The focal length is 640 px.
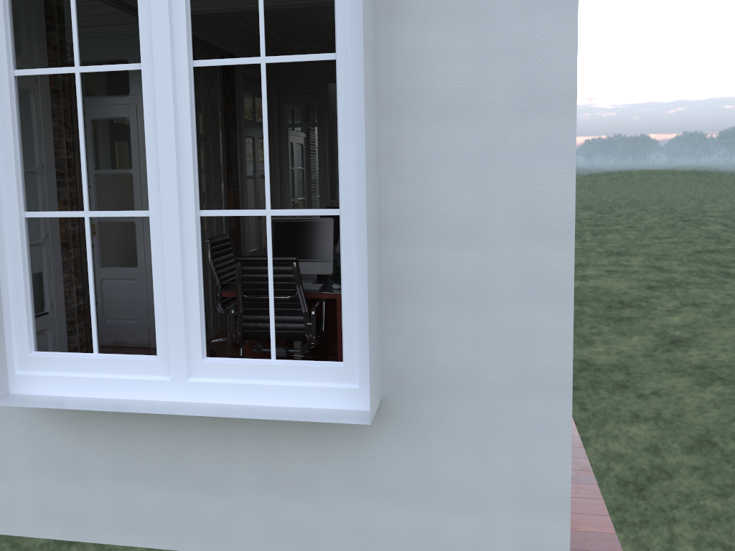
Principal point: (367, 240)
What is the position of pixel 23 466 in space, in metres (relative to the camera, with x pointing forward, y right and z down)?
(2.75, -1.49, 0.98)

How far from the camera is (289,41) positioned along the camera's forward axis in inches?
276

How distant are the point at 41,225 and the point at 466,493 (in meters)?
2.96

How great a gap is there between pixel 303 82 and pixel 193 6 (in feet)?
10.5

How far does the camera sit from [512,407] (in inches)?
92.5

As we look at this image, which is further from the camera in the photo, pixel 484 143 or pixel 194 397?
pixel 194 397

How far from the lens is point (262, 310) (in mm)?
4260

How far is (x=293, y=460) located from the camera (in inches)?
99.4

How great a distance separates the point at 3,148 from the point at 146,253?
329cm

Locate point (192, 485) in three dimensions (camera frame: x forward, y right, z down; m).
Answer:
(2.62, -0.72, 1.01)

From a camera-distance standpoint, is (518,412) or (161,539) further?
(161,539)

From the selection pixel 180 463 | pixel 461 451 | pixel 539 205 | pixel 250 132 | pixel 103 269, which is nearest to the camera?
pixel 539 205

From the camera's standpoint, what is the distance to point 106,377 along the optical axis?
8.13 ft

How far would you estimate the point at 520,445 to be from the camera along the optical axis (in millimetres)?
2360

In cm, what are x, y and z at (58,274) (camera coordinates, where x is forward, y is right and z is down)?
(399, -194, 22)

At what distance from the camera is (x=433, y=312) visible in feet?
7.75

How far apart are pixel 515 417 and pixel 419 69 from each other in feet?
4.33

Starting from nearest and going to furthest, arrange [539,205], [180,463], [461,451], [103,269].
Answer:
[539,205] → [461,451] → [180,463] → [103,269]

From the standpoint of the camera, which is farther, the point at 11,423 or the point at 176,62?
the point at 11,423

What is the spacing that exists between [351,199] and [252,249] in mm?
5177

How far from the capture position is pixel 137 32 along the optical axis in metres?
5.47

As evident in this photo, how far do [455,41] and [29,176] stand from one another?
110 inches

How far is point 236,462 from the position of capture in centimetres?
257
